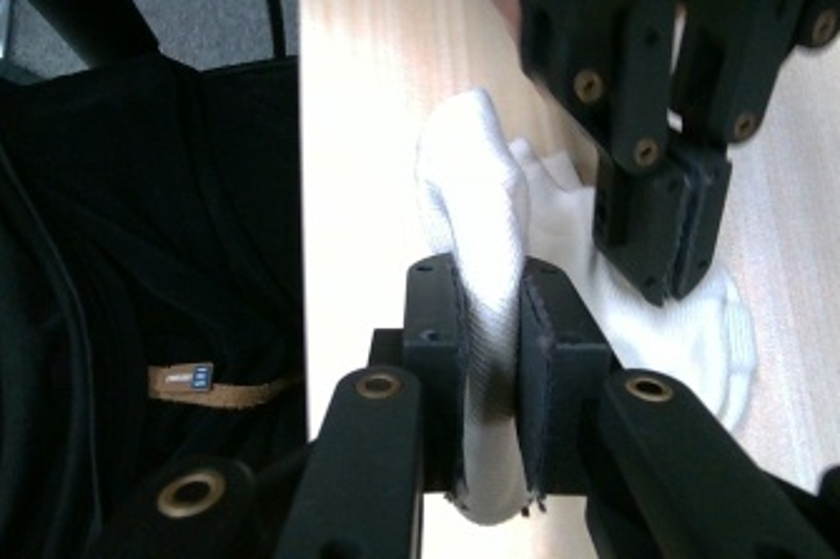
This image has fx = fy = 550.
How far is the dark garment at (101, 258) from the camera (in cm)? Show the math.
Physical size: about 23.1 cm
Endpoints: (101, 71), (101, 522)
Apparent size = 522 - 71 = 451 px
Distance = focal length * physical size / apparent size = 550 * 23.1 / 451 = 28.2 cm
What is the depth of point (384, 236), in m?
0.179
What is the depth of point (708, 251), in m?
0.131
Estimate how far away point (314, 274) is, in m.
0.179
